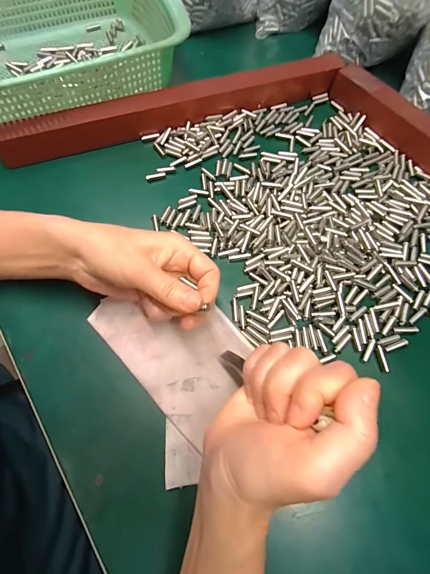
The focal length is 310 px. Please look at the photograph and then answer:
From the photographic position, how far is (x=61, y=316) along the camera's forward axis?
272 mm

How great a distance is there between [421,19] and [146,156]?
335mm

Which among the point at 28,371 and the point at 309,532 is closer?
the point at 28,371

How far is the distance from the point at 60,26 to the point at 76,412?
1.580ft

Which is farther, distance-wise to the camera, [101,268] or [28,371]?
[28,371]

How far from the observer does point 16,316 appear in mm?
270

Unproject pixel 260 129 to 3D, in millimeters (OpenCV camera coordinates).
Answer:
(53, -188, 355)

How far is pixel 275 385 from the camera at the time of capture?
172 mm

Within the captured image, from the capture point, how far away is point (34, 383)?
25.5cm

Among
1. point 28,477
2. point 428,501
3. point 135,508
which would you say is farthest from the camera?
point 428,501

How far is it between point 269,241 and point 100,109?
8.83 inches

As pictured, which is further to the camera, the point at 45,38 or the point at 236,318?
the point at 45,38

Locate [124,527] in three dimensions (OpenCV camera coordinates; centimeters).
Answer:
(-6.3, 16.6, 22.9)

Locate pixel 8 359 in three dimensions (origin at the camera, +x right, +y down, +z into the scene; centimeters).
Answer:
(-31.9, 10.9, 47.8)

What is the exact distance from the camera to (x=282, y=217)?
1.008 ft

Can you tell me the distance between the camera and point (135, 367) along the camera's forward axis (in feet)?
0.84

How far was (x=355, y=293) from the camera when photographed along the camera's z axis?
28.6 centimetres

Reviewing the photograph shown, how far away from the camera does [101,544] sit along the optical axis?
0.23 metres

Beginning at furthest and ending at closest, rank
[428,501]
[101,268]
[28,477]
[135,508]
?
[428,501]
[28,477]
[135,508]
[101,268]

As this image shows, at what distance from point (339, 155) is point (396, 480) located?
40.2 centimetres

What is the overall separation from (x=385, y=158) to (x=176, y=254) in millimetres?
273

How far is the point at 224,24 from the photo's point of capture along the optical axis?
1.347ft

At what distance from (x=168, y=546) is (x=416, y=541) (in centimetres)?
29.5
